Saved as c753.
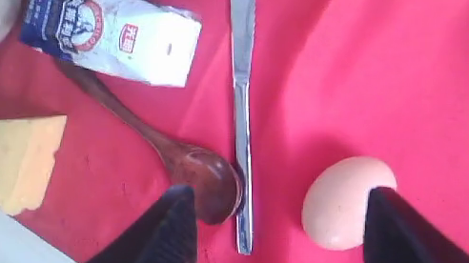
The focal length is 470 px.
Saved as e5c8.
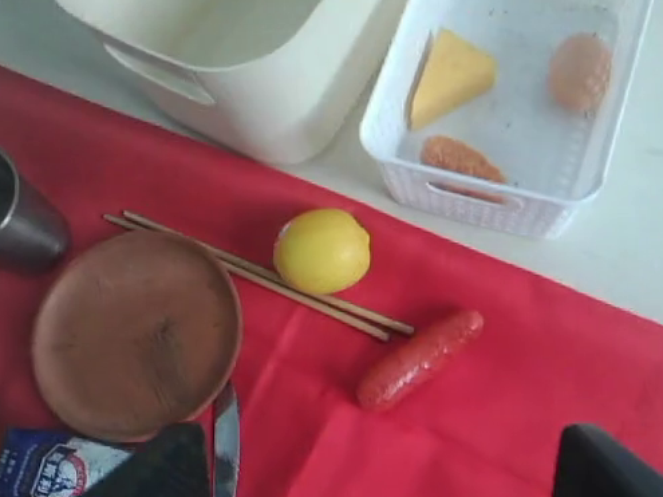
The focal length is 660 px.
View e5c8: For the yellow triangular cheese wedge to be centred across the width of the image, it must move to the left.
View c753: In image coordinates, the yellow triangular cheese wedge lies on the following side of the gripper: left.
